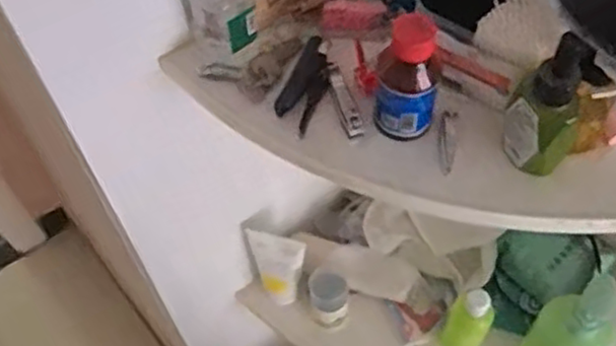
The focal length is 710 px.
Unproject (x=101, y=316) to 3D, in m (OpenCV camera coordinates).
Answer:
(-0.464, 0.323, 1.616)

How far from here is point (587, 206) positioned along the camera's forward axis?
19.59 inches

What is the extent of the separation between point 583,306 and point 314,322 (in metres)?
0.34

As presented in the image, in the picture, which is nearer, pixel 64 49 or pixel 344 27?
pixel 344 27

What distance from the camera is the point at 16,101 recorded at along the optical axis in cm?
147.5

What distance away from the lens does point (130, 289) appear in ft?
5.32

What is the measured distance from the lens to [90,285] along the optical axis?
5.403 feet

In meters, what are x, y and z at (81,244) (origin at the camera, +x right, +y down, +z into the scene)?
(-0.534, 0.168, 1.696)

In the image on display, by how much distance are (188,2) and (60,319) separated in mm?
1260

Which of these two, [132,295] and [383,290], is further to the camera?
[132,295]

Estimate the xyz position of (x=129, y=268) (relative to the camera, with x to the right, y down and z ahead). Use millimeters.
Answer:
(-413, 221, 1660)

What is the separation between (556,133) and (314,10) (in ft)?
0.73

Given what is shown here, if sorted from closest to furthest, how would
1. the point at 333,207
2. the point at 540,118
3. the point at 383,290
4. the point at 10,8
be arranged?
the point at 540,118
the point at 10,8
the point at 383,290
the point at 333,207

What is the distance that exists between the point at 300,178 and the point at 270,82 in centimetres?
40.4

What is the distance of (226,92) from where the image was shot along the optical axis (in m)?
0.57

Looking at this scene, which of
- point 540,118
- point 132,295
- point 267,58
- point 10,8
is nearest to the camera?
point 540,118

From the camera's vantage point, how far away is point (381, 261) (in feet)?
3.03

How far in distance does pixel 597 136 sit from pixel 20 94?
1.24m

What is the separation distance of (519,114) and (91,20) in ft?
1.50

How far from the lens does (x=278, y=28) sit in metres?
0.59

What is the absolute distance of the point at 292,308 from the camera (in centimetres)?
96.1

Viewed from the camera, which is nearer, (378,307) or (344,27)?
(344,27)

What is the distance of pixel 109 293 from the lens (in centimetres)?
163.4
